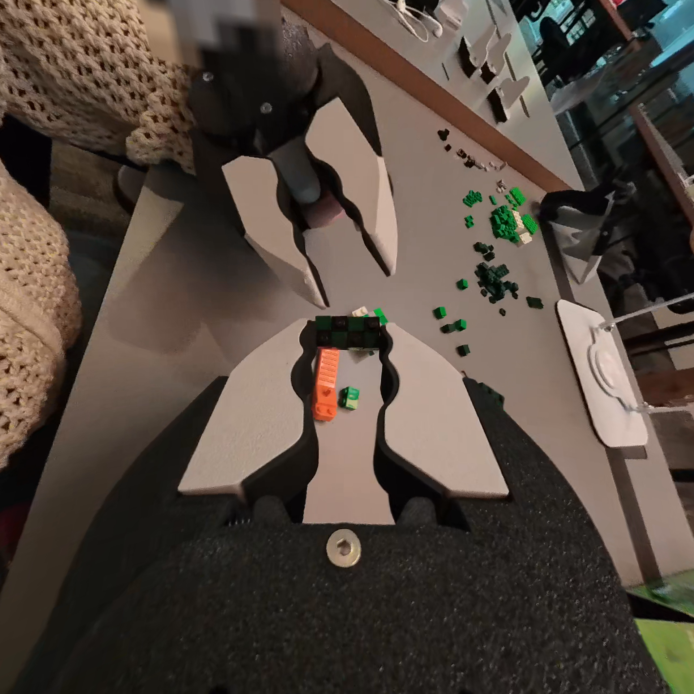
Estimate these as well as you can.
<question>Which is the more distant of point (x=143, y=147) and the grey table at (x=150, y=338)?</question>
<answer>point (x=143, y=147)</answer>
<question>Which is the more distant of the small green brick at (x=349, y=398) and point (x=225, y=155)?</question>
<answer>the small green brick at (x=349, y=398)</answer>
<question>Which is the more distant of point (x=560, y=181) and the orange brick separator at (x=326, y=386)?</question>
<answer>point (x=560, y=181)</answer>
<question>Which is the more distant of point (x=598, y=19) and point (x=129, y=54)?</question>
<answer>point (x=598, y=19)</answer>
